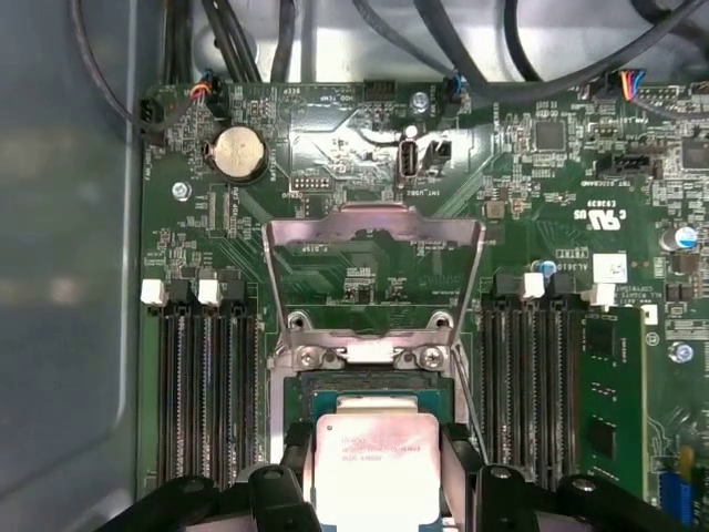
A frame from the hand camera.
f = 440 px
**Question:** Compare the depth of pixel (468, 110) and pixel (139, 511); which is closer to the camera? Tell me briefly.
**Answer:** Of pixel (468, 110) and pixel (139, 511), nearest the camera position is pixel (139, 511).

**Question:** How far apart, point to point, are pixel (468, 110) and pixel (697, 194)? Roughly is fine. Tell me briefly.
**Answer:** The distance separating pixel (468, 110) and pixel (697, 194) is roughly 10 cm.

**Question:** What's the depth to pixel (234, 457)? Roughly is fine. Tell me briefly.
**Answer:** The camera is separated from pixel (234, 457) by 17 cm.

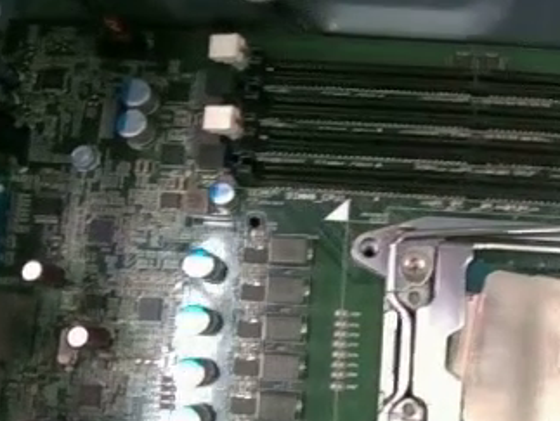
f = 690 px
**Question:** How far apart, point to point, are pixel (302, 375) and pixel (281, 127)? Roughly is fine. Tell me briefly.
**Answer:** The distance separating pixel (302, 375) and pixel (281, 127) is roughly 7 cm.

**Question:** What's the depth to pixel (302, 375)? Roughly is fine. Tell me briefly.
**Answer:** The camera is separated from pixel (302, 375) by 18 cm.

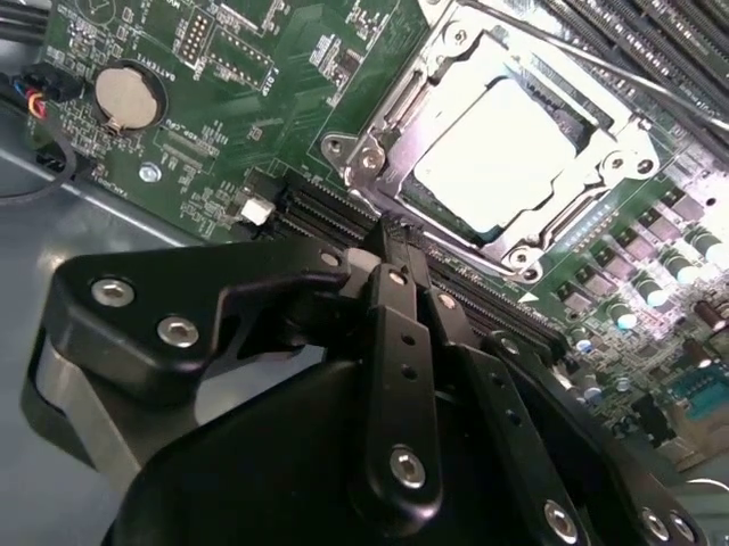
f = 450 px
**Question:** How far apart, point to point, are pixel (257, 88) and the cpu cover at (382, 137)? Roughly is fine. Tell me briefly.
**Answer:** The distance separating pixel (257, 88) and the cpu cover at (382, 137) is roughly 4 cm.

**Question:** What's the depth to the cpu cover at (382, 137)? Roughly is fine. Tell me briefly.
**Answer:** The camera is separated from the cpu cover at (382, 137) by 15 cm.

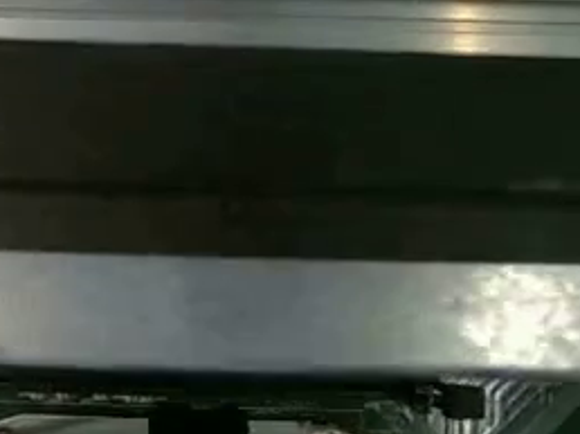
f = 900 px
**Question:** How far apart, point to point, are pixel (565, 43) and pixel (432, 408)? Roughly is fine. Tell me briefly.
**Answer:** The distance separating pixel (565, 43) and pixel (432, 408) is roughly 10 cm.

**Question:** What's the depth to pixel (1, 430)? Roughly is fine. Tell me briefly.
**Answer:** The camera is separated from pixel (1, 430) by 19 cm.

